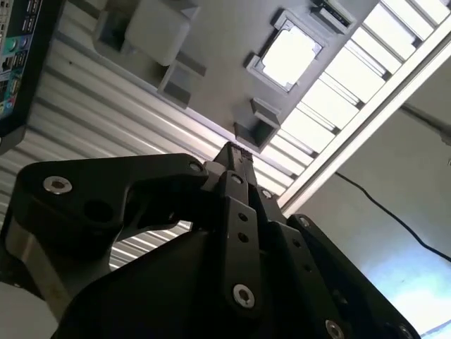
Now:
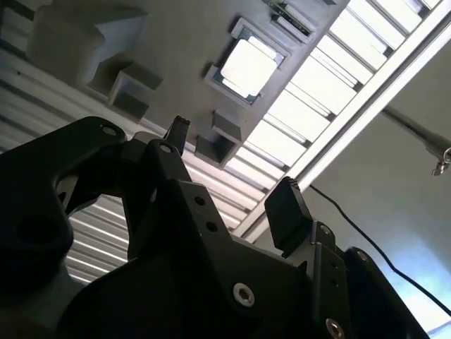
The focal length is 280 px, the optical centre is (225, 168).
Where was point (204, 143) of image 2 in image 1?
[242, 130]
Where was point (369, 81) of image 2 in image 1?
[397, 71]
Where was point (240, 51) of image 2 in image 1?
[281, 42]
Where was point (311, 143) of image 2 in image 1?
[340, 130]
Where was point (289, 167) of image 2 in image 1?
[318, 154]
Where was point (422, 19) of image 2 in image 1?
[450, 11]
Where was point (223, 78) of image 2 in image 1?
[264, 66]
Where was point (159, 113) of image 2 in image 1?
[200, 101]
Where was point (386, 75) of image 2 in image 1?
[413, 66]
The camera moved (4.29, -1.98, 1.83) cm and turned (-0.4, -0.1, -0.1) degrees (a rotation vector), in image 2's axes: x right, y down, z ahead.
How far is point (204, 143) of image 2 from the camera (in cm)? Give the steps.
Match in image 1: (242, 130)
Lens distortion: small
Without the rotation = (242, 130) rotated by (0.4, 0.1, 0.1) degrees = (243, 128)
Parallax in x = 243 - 204 = 39 px
Pixels from centre = 243 - 225 = 18 px
Depth = (focal length · move right - pixels from centre · move ahead) / parallax = (280 · 4.29 - 18 · 1.83) / 39 = (1201.2 - 32.94) / 39 = 1168.26 / 39 = 30.0 cm
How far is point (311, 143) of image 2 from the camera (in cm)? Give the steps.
Match in image 1: (340, 130)
Lens distortion: small
Without the rotation = (340, 130) rotated by (0.4, 0.1, 0.1) degrees = (341, 128)
Parallax in x = 341 - 311 = 30 px
Pixels from centre = 341 - 225 = 116 px
Depth = (focal length · move right - pixels from centre · move ahead) / parallax = (280 · 4.29 - 116 · 1.83) / 30 = (1201.2 - 212.28) / 30 = 988.92 / 30 = 33.0 cm
